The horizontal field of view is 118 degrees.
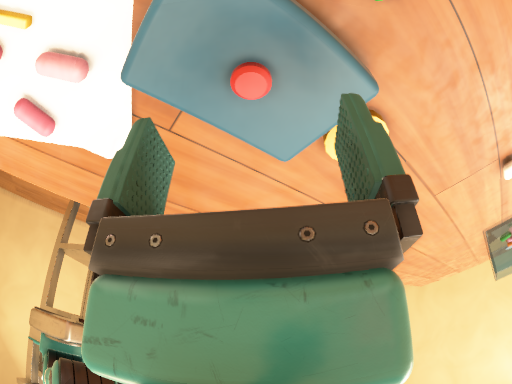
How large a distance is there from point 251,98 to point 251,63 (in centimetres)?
2.3

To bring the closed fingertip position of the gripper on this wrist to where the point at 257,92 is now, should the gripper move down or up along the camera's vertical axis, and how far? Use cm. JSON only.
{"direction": "up", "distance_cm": 3.0}

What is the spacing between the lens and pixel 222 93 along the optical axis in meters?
0.159

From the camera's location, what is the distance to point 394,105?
0.656 feet

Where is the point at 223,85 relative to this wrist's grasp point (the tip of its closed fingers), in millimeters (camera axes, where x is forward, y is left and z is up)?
(26, 17, 38)

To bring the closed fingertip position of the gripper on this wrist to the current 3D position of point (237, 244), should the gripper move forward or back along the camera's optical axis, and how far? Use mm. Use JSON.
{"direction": "back", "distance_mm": 63}

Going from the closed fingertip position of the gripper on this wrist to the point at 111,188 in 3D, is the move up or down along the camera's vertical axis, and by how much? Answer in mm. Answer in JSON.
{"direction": "down", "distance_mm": 31}

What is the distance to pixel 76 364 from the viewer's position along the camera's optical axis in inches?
7.98

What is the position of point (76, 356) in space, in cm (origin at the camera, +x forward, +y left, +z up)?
(41.3, 45.0, -41.3)

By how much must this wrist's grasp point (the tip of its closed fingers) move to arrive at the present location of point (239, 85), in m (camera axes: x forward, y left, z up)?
(0.017, 0.005, 0.033)

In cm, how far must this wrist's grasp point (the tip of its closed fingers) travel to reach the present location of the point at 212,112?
5.8

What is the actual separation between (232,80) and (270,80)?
2.3 cm

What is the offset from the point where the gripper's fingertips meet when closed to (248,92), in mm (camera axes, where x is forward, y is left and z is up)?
(21, 0, 30)

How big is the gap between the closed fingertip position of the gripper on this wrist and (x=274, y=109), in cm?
5.4

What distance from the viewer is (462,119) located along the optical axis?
0.202m

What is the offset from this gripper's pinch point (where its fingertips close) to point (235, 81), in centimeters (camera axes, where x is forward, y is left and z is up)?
(1.4, 0.8, 3.5)

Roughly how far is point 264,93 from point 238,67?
0.024 meters

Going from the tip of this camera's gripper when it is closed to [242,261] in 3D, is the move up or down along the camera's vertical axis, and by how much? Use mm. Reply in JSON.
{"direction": "down", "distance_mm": 50}

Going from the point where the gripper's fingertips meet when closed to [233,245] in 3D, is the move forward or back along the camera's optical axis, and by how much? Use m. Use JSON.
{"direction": "back", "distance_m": 0.063}

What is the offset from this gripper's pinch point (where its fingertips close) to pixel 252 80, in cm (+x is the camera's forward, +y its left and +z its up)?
(1.4, -0.3, 3.5)
